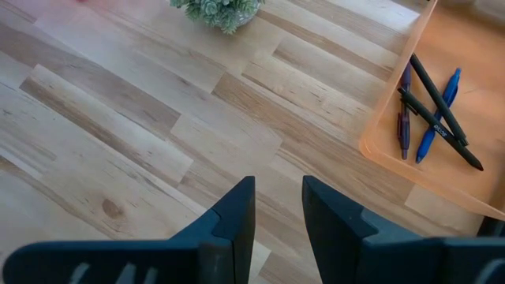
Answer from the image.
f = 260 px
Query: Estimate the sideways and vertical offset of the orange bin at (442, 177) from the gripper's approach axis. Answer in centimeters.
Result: Move the gripper 22.1 cm right and 9.8 cm down.
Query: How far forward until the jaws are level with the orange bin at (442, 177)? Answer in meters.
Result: Roughly 0.188 m.
